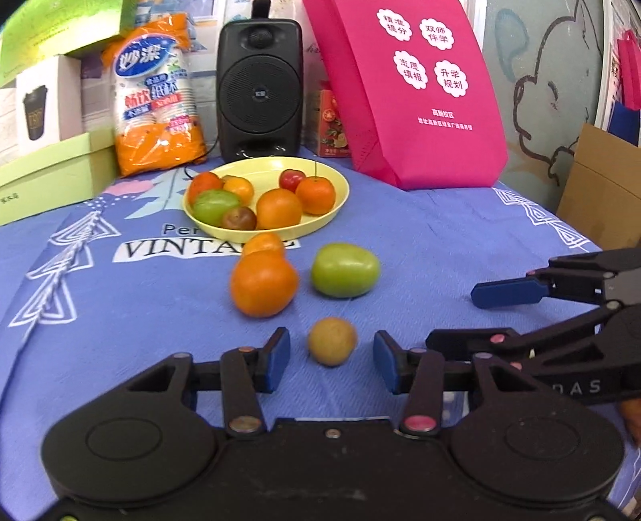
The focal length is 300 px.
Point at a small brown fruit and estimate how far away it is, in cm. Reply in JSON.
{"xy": [332, 341], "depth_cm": 14.8}
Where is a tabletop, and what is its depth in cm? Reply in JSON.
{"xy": [440, 249], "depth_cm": 26.9}
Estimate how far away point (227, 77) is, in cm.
33.8
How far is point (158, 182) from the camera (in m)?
0.356
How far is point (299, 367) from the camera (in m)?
0.154
